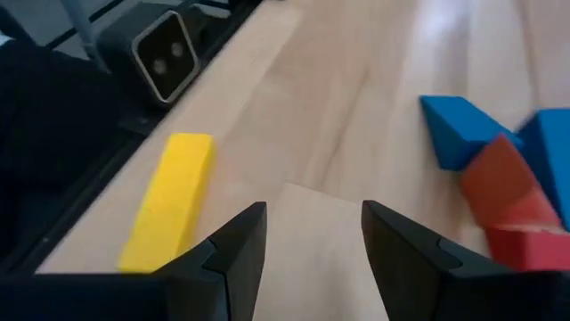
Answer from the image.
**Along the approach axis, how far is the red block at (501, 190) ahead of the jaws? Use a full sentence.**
In the pointing direction, the distance still to close between the jaws and the red block at (501, 190) is 2.3 centimeters.

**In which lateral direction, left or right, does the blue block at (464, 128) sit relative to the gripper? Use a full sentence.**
The blue block at (464, 128) is positioned to the gripper's right.

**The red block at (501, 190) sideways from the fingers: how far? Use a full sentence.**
Compared with the fingertips, the red block at (501, 190) sits off to the side by 8.7 centimeters to the right.

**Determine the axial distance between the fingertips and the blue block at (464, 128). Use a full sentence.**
Ignoring sideways offset, the blue block at (464, 128) is ahead of the fingertips along the tool axis by 5.5 centimeters.

